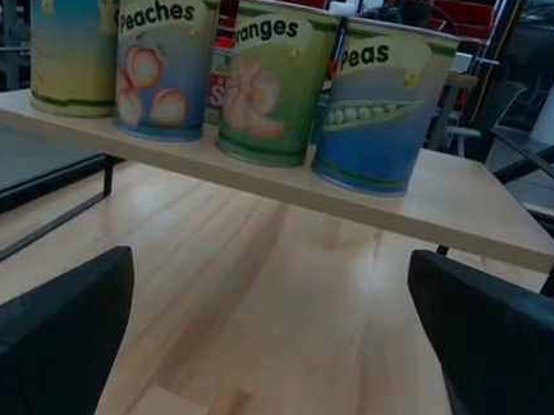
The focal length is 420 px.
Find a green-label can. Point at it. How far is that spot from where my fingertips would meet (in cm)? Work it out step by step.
Where the fingertips would meet: at (281, 272), depth: about 11.0 cm
Green-label can: at (284, 31), depth: about 24.1 cm
Ahead = object depth - fingertip depth = 24.1 - 11.0 = 13.1 cm
Right of the fingertips: about 1.4 cm
Down from the fingertips: about -11.7 cm
Total distance = sqrt(ahead^2 + right^2 + down^2) = sqrt(13.1^2 + 1.4^2 + (-11.7)^2) = 17.6 cm
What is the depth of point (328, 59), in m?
0.264
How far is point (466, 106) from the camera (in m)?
3.018
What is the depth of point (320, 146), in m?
0.276
